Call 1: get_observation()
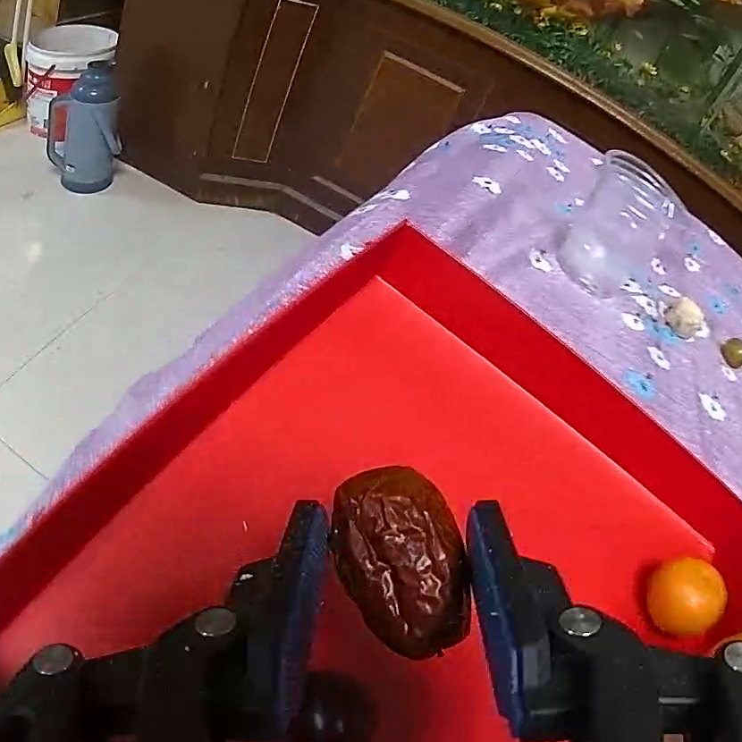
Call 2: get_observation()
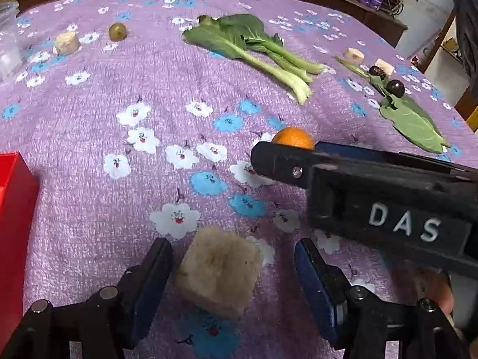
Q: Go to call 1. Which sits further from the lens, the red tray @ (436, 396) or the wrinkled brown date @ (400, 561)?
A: the red tray
